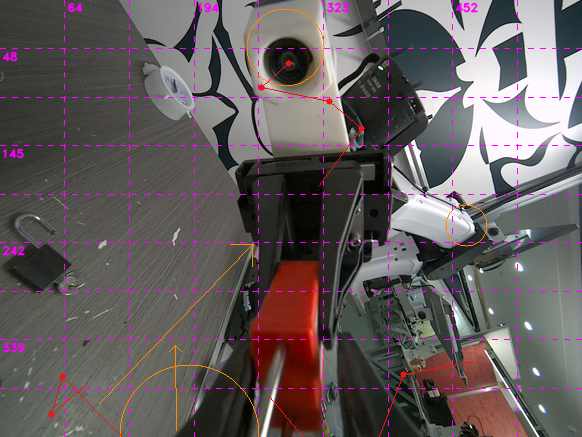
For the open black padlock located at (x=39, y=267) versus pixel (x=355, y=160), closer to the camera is pixel (x=355, y=160).
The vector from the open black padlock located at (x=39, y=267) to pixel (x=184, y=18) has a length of 22.3 inches.
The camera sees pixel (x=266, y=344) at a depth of 3.0 inches.
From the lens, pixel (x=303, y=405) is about 3.2 inches away.
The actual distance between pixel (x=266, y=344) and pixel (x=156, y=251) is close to 13.0 inches.
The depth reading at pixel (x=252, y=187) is 5.6 inches.
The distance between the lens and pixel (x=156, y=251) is 13.9 inches.
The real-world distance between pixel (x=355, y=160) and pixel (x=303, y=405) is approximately 4.7 inches.
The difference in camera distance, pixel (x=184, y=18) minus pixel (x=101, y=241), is 10.0 inches.
